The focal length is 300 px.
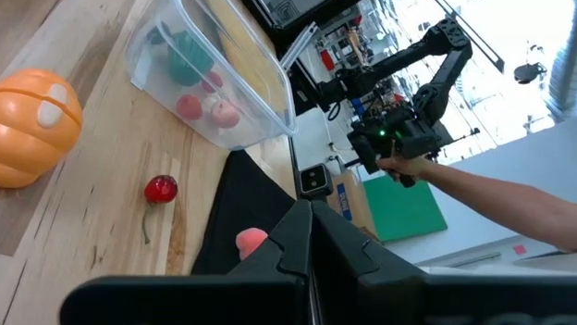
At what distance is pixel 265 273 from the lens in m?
0.057

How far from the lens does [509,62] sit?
2.988 meters

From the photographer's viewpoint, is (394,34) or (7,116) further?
(394,34)

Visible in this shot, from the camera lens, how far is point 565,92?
2492 millimetres

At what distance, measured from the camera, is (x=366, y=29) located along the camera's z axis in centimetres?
460.9

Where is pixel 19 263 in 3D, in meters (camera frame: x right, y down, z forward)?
(-0.131, 0.049, 0.144)

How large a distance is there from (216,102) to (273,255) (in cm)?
22.7

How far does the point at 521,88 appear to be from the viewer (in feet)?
9.610

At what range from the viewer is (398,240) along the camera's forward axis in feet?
9.923

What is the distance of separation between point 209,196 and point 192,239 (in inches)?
2.05

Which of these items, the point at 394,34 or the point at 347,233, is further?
the point at 394,34

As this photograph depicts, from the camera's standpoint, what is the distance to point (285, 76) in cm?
36.9

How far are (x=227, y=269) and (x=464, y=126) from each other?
359.6 centimetres

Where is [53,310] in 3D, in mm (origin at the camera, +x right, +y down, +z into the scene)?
(-118, 74, 148)

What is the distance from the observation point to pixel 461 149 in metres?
3.194

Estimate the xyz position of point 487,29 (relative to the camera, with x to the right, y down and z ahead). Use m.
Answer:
(2.135, -1.427, 3.189)

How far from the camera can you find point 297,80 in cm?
82.0

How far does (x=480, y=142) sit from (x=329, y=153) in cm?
165.5

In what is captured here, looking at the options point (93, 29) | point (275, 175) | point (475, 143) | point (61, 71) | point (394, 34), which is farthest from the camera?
point (394, 34)

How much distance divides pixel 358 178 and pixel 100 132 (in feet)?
10.830

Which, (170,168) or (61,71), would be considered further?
(170,168)

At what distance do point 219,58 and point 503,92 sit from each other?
370.4cm

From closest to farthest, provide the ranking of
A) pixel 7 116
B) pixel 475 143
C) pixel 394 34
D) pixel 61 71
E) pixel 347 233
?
pixel 347 233 → pixel 7 116 → pixel 61 71 → pixel 475 143 → pixel 394 34
